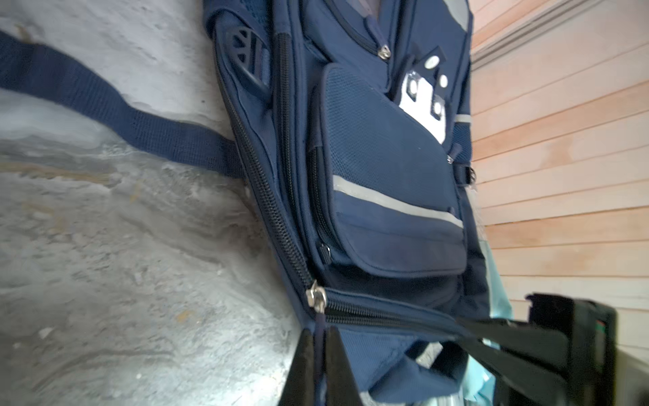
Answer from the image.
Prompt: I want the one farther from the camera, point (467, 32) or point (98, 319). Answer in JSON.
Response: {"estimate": "point (467, 32)"}

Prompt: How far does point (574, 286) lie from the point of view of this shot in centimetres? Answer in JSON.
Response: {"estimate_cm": 56.3}

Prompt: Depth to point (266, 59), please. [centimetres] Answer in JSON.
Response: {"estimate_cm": 13.8}

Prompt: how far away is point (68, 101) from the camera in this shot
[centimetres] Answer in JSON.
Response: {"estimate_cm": 10.8}

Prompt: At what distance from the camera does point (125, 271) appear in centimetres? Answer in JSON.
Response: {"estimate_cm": 11.3}

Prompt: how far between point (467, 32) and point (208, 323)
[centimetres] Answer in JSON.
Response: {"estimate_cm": 44.1}

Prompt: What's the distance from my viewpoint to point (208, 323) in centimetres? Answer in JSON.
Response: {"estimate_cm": 13.4}

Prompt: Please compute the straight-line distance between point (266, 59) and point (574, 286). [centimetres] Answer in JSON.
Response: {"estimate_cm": 83.5}

